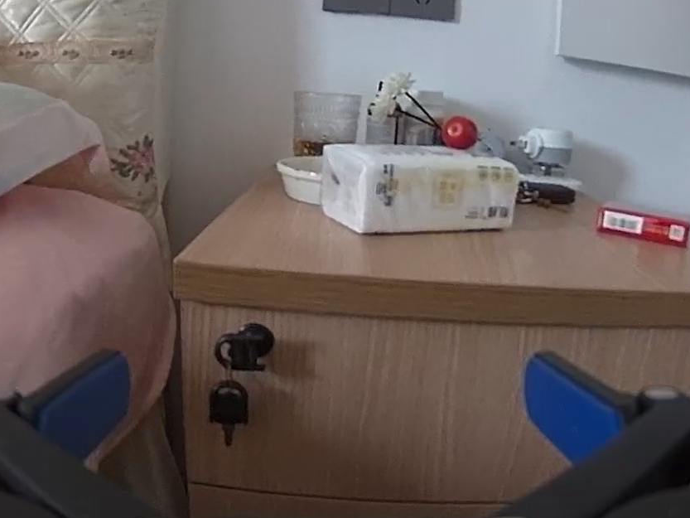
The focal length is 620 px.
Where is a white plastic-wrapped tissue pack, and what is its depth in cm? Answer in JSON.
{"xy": [374, 186], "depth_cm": 42.9}
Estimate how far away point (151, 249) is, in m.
0.593
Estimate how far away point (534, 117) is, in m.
0.787
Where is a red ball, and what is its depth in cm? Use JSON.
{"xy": [457, 130], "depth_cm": 50.8}
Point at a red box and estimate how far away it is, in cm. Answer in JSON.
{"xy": [619, 220], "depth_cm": 49.2}
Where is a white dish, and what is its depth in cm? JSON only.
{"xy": [301, 175], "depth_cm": 53.4}
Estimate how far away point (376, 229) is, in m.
0.439
